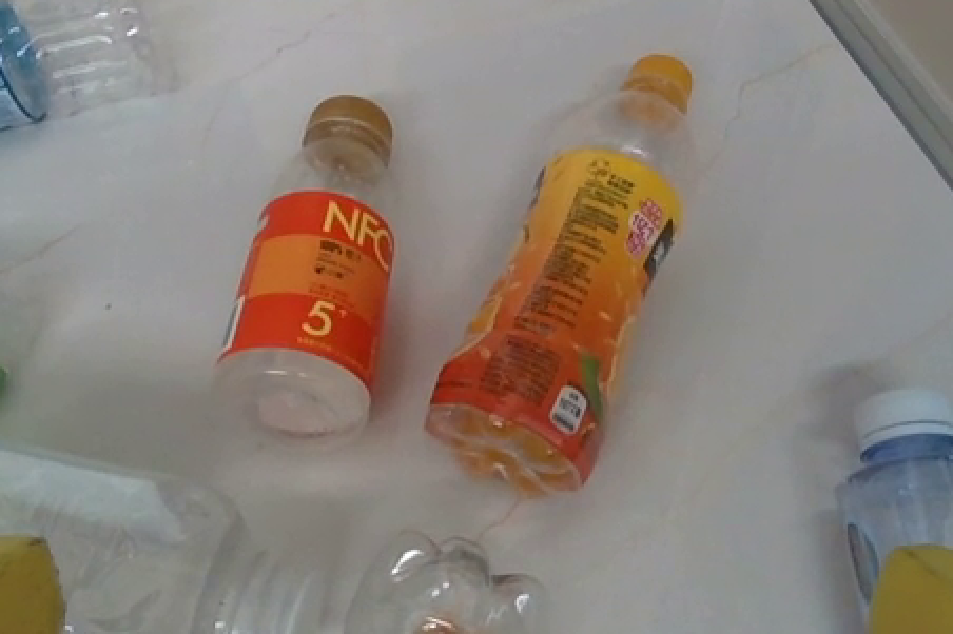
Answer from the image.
[request] How far is the orange-label bottle at (321, 255) in front of your fingers, counting only the gripper's forward direction?
[reply] 21.5 cm
[request] If I wanted my jaws lined up with the orange juice bottle at (523, 392), how far would I slide sideways?
[reply] 2.1 cm to the right
[request] The orange juice bottle at (523, 392) — how far ahead of the fingertips along the approach axis?
[reply] 16.2 cm
[request] am I lined up on the orange-label bottle at (321, 255) to within 4 cm
[reply] no
